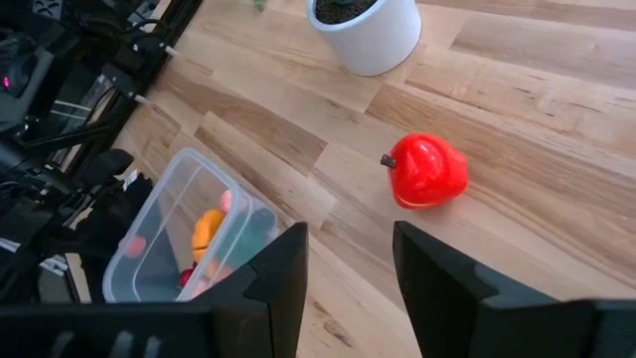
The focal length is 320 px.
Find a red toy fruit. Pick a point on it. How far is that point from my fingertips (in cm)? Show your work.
Where the fingertips would meet: at (354, 235), depth ≈ 10.9 cm
Red toy fruit: at (424, 163), depth ≈ 23.2 cm
Ahead = object depth - fingertip depth = 23.2 - 10.9 = 12.3 cm
Right of the fingertips ≈ 6.2 cm
Down from the fingertips ≈ -3.1 cm
Total distance = √(ahead² + right² + down²) = √(12.3² + 6.2² + (-3.1)²) = 14.1 cm
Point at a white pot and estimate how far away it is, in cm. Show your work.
Location: (374, 40)
Edge pixels: (324, 37), (418, 37)
Apparent size = 418 - 324 = 94 px
Actual size ≈ 9.6 cm
Distance = focal length · actual size / apparent size = 320 · 9.6 / 94 = 32.7 cm
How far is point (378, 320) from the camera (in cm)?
26.3
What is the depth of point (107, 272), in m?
0.332
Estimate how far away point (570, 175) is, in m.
0.227
